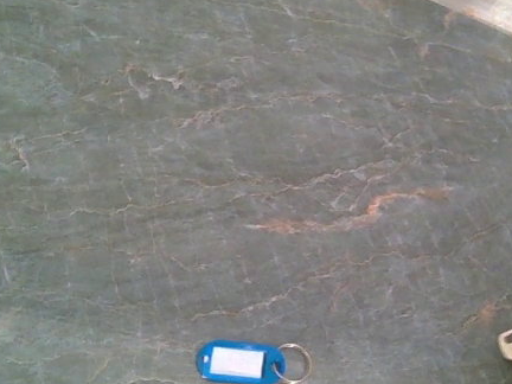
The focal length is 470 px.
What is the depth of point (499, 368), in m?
0.33
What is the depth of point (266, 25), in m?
0.38
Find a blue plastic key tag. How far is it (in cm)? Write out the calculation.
Location: (225, 362)
Opposite edges: (197, 360), (309, 367)
Apparent span = sqrt((309 - 197)^2 + (367 - 360)^2) = 112 px
Physical span ≈ 6.5 cm
Depth = focal length * physical span / apparent span = 470 * 6.5 / 112 = 27.3 cm
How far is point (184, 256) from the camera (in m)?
0.27
